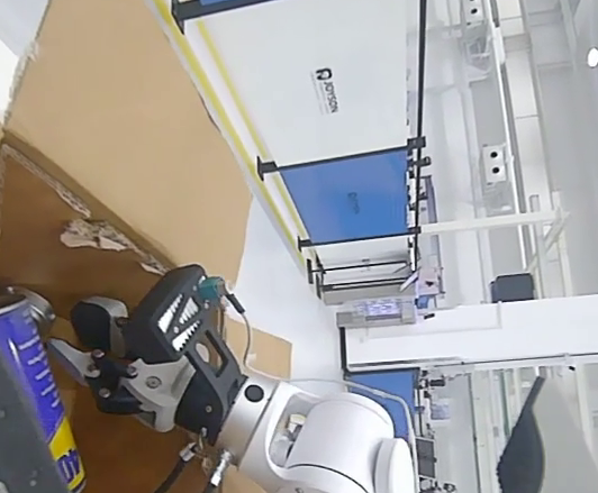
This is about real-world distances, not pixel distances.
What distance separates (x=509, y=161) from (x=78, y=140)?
21.572ft

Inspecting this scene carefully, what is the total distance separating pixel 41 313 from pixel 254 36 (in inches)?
105.31

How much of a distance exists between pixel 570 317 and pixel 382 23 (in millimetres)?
3715

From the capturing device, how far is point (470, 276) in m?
6.192

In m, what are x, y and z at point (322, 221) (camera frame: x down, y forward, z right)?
(-0.186, 4.475, 0.188)

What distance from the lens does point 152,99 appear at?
36.1cm

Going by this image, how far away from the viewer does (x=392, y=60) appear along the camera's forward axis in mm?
2939

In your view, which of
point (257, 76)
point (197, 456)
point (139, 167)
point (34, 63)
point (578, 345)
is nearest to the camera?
point (34, 63)

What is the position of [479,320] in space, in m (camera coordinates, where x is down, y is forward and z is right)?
(0.760, 5.536, 1.846)

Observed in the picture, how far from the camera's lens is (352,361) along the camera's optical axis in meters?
5.879

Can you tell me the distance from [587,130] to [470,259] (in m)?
1.971

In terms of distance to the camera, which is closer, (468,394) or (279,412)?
(279,412)

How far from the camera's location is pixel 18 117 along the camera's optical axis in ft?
0.811

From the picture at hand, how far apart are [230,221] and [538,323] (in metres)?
5.419

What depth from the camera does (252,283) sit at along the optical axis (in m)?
3.547

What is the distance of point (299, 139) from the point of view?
3.584m

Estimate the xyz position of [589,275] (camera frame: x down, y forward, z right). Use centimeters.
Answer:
(32.7, 603.4, 317.8)

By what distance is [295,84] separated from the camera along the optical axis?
3.136m

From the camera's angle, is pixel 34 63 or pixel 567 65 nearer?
pixel 34 63

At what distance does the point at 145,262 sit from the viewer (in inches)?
14.85

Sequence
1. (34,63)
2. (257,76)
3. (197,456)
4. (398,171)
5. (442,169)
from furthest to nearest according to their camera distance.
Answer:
1. (442,169)
2. (398,171)
3. (257,76)
4. (197,456)
5. (34,63)

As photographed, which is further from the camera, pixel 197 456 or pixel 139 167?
pixel 197 456

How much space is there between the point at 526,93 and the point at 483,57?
0.813 meters
